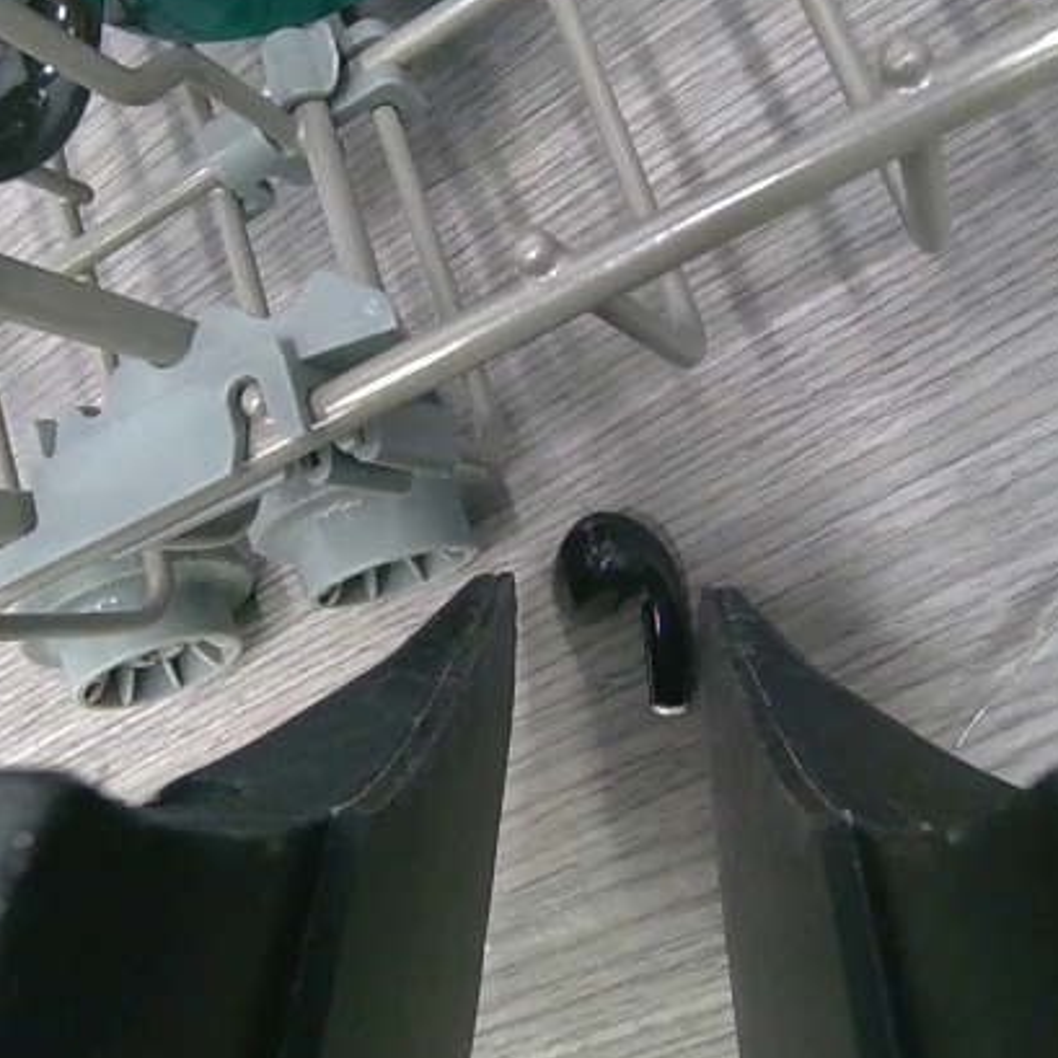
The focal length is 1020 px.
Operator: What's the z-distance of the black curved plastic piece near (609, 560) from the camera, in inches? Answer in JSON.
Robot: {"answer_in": 5.9}
